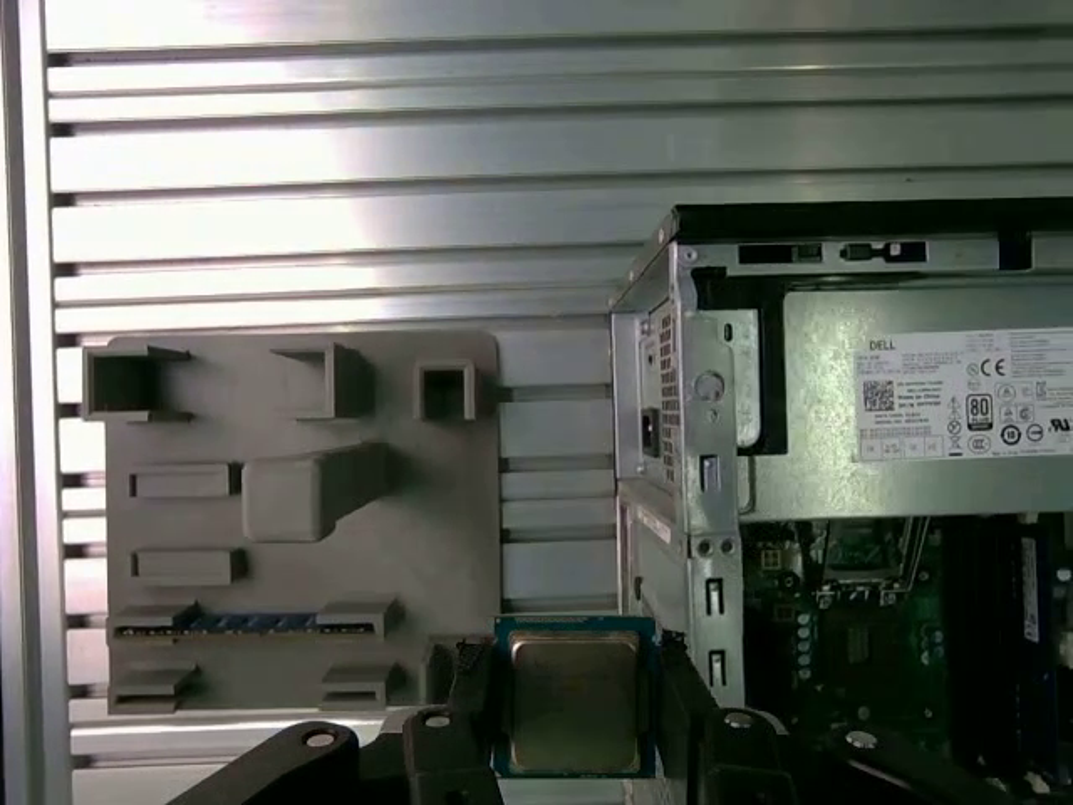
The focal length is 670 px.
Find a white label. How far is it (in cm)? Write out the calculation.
Location: (981, 393)
Edge pixels: (963, 333), (966, 458)
Apparent size = sqrt((966 - 963)^2 + (458 - 333)^2) = 125 px
Physical size: about 4.2 cm
Distance from the camera = focal length * physical size / apparent size = 670 * 4.2 / 125 = 22.5 cm
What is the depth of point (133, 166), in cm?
37.1
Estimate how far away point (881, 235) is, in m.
0.208
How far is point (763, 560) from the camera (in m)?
0.356
